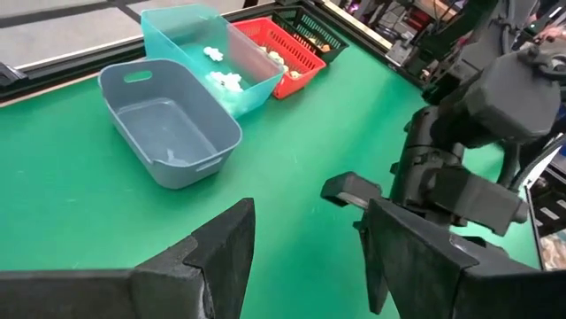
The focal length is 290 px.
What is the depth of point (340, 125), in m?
0.53
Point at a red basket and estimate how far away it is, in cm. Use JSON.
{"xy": [260, 29], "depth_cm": 53.8}
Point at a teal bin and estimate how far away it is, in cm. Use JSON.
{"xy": [186, 27], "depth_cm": 45.3}
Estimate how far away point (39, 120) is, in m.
0.30
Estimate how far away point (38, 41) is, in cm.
141.6
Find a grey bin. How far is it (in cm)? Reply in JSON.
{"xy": [179, 131], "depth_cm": 36.7}
